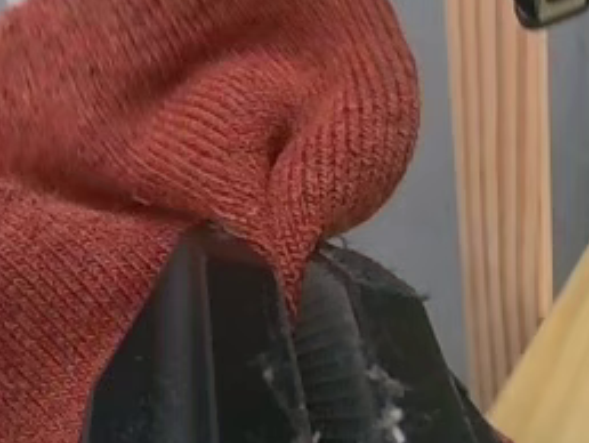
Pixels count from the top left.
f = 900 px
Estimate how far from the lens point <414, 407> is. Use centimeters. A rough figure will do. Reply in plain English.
7 cm.
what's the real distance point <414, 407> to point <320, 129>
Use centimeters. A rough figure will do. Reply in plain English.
3 cm
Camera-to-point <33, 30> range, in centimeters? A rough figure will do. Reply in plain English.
Point <33, 30> sits about 10 cm away.
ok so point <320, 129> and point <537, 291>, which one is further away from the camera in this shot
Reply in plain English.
Point <537, 291> is further away.
